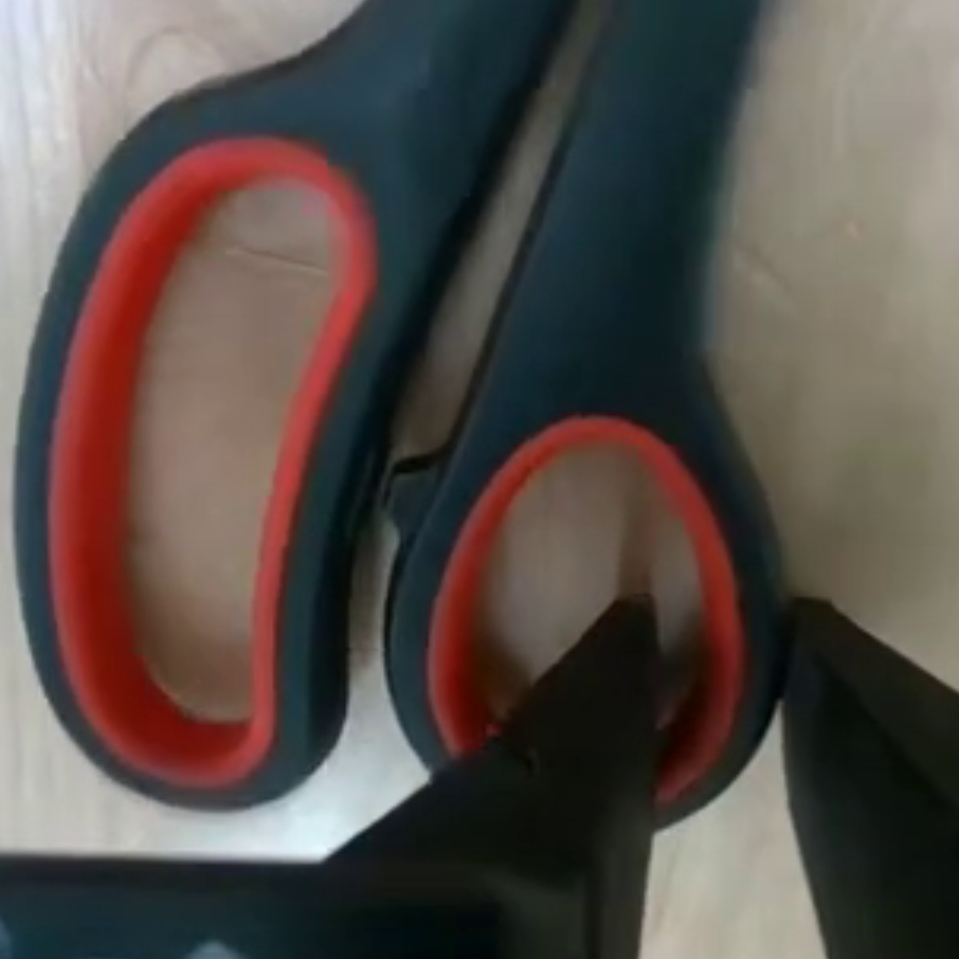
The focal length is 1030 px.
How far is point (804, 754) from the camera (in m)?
0.088
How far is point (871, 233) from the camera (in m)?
0.082
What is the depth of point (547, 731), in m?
0.073
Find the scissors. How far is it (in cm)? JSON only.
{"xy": [379, 119], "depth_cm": 7.3}
